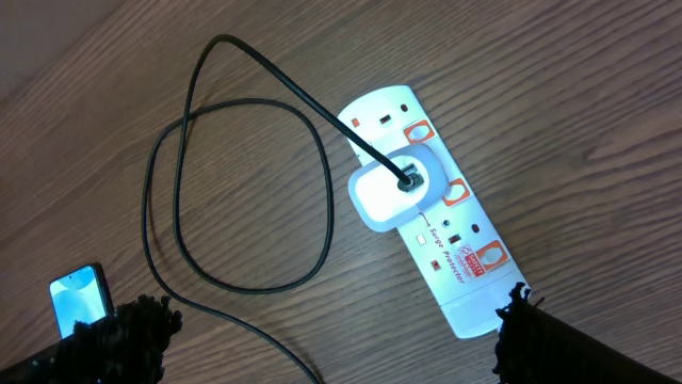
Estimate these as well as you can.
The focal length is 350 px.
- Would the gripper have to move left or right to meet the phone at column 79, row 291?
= left
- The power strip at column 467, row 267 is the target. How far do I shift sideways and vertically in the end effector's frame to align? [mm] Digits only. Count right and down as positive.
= [97, 90]
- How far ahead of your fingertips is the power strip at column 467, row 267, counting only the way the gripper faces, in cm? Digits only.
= 14.2
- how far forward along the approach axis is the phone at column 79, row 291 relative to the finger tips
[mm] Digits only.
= 229
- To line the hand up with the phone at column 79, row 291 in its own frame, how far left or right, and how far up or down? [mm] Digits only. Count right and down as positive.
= [-293, 193]
